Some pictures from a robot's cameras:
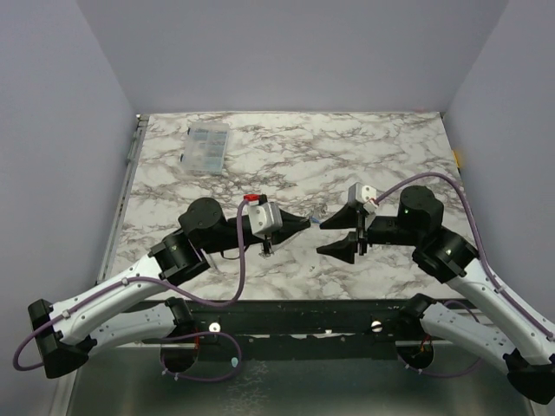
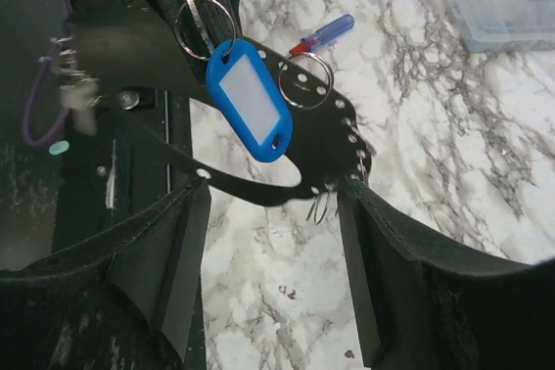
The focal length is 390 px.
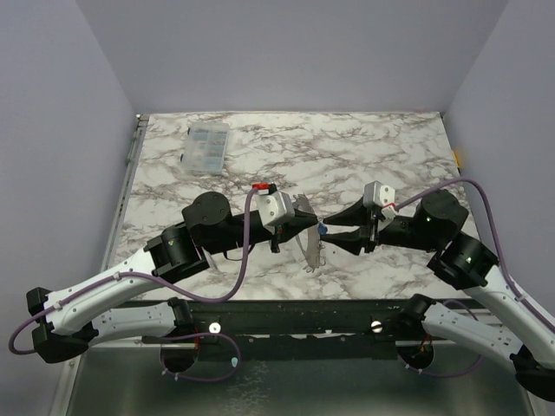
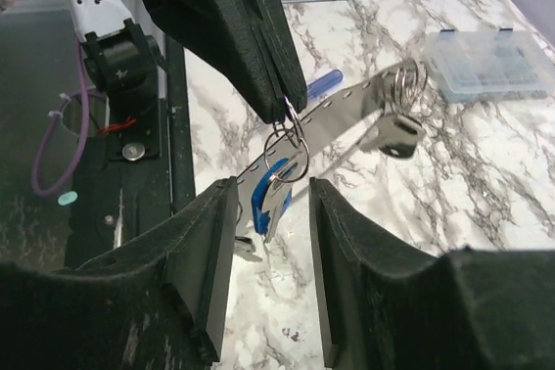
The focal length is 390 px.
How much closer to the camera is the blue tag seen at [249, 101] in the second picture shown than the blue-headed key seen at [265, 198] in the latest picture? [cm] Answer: 3.4 centimeters
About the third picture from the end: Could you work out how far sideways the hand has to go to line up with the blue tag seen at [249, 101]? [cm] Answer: 0.6 centimeters to the left
